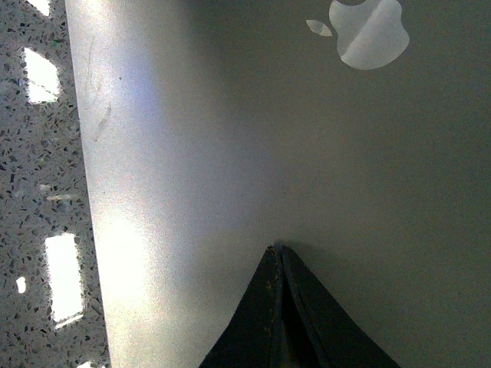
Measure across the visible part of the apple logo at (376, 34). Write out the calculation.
Real size ≈ 2.4 cm
Opposite edges: (337, 34), (407, 34)
Size in pixels = 407 - 337 = 70 px
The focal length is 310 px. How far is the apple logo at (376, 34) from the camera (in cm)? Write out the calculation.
Depth = focal length · real size / size in pixels = 310 · 2.4 / 70 = 10.6 cm
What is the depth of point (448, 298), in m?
0.094
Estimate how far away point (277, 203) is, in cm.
10.2
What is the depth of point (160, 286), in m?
0.100
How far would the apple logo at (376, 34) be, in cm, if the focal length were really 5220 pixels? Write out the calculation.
Depth = focal length · real size / size in pixels = 5220 · 2.4 / 70 = 179.0 cm
